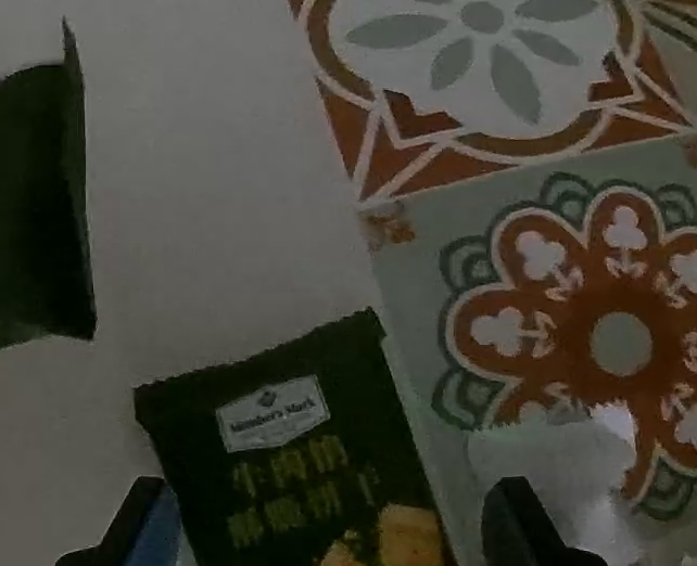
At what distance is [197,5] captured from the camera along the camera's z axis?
0.525 feet

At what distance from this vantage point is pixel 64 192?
0.079m

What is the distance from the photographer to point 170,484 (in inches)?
4.70

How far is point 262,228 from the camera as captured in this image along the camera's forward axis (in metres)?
0.144

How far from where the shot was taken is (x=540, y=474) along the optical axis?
4.80 inches

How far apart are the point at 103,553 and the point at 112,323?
0.193 ft

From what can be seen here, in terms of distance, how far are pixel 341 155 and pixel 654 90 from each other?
0.089m

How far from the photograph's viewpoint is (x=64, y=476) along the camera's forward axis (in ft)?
0.413

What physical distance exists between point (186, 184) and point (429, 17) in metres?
0.076

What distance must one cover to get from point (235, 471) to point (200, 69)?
95 millimetres

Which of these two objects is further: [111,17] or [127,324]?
[111,17]

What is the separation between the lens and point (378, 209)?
0.482ft

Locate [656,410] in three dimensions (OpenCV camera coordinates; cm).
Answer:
(7.0, 2.8, 13.8)

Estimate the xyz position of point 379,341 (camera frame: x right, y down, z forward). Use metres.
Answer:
(0.006, 0.011, 0.131)

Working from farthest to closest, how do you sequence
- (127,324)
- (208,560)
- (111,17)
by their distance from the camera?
(111,17) > (127,324) > (208,560)

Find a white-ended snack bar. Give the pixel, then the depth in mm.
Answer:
(580, 475), 119 mm

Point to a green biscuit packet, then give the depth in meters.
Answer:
(331, 540), 0.116 meters

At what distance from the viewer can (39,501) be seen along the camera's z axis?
0.124 m

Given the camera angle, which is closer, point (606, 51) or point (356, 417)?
point (356, 417)
